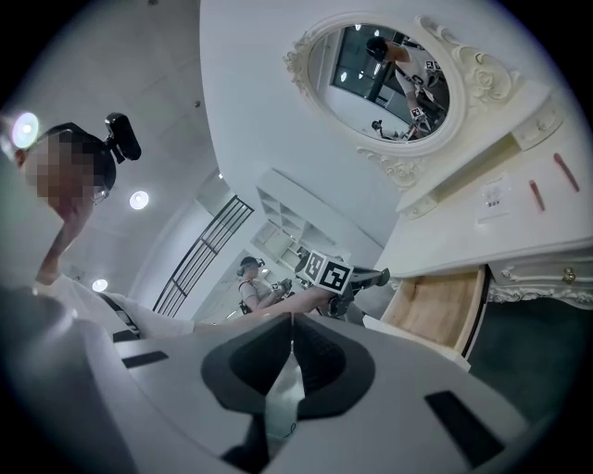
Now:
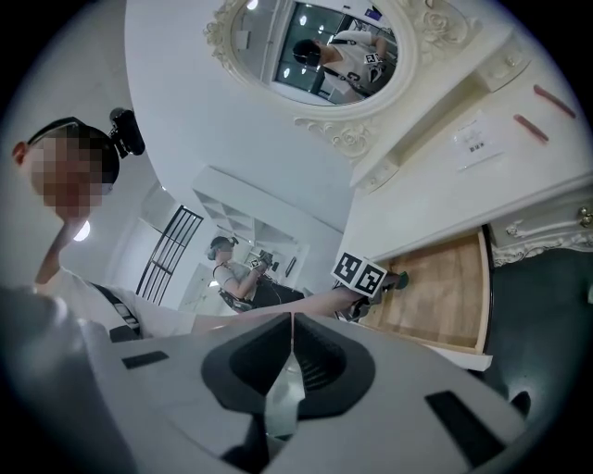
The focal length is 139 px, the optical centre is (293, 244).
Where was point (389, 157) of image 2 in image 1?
[431, 195]
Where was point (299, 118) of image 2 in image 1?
[361, 148]
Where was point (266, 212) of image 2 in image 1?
[317, 217]
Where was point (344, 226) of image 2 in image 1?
[385, 242]
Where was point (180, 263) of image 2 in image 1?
[225, 246]
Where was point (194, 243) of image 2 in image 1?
[241, 231]
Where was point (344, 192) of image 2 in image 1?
[390, 212]
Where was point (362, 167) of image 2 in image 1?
[408, 197]
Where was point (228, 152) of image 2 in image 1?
[292, 161]
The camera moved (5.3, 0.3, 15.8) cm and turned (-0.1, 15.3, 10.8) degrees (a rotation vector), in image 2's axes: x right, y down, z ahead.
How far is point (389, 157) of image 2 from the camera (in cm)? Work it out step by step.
In image 1: (431, 195)
Lens distortion: too large to triangulate
Depth by eye ≈ 37.1 cm
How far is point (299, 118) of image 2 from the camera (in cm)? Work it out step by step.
In image 1: (361, 148)
Lens distortion: too large to triangulate
Depth by eye ≈ 44.0 cm
